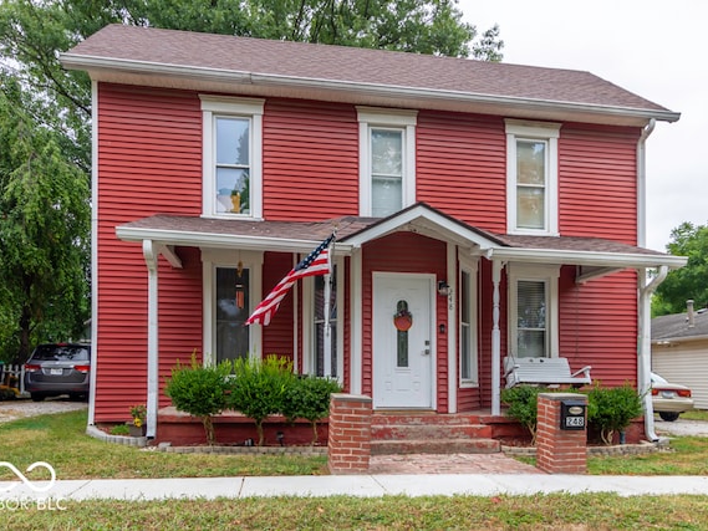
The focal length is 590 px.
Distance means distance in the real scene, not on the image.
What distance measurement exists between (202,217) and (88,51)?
296cm

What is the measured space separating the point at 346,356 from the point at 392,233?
6.19 feet

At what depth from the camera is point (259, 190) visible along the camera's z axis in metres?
9.40

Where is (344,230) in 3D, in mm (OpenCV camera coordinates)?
(-140, -489, 8249)

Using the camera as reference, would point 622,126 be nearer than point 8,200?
Yes

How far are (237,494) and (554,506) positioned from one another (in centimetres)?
276

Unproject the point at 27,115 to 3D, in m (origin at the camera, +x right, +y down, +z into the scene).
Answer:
(-7.78, -3.59, 14.01)

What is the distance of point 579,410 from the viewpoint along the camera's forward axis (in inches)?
256

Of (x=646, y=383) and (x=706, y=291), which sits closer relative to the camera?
(x=646, y=383)

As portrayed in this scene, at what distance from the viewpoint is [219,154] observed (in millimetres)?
9371

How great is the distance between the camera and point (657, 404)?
12879 millimetres

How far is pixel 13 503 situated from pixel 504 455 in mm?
5481

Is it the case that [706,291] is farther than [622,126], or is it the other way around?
[706,291]

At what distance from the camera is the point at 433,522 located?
180 inches

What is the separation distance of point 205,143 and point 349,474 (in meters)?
5.62

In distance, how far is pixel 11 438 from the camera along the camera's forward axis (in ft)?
25.1

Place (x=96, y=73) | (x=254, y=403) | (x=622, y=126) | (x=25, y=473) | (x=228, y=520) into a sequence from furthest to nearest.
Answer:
(x=622, y=126) → (x=96, y=73) → (x=254, y=403) → (x=25, y=473) → (x=228, y=520)

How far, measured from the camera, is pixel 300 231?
857 cm

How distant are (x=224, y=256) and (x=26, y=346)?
9.21m

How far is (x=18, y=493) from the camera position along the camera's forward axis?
17.2 feet

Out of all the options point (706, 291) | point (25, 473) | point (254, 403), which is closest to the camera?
point (25, 473)

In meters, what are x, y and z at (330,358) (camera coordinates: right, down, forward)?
(-0.32, 1.24, 7.84)

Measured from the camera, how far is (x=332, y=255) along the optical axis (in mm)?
7686
